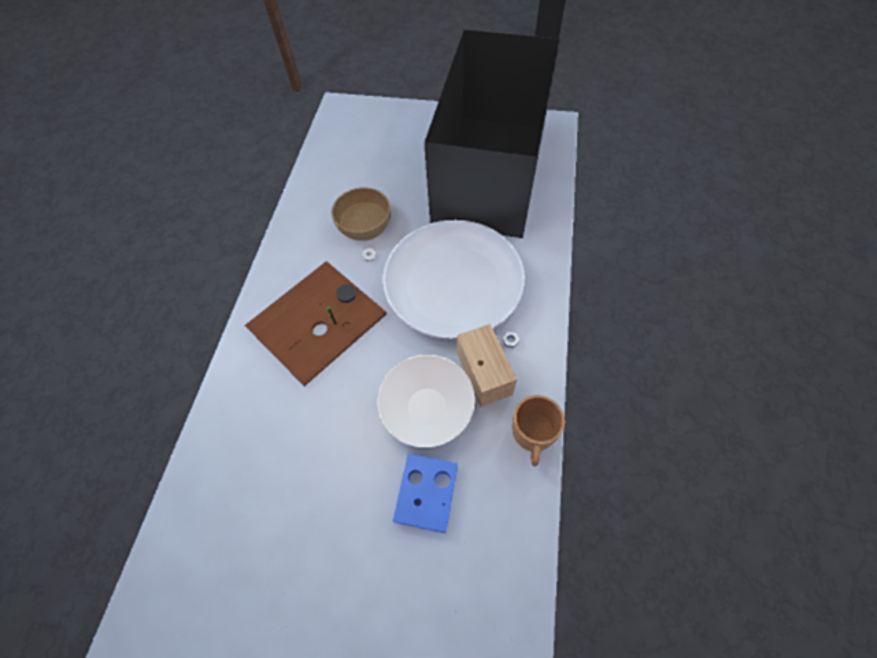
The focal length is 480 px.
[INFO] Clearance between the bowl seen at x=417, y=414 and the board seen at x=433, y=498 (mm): 21
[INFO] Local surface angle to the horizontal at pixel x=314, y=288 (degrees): 0
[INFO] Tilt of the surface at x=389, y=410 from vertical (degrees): 48
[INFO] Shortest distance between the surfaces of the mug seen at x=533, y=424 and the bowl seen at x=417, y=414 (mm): 65
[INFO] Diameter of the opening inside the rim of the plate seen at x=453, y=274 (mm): 262
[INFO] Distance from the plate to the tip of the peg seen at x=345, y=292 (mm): 10
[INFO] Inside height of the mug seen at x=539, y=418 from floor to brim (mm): 63
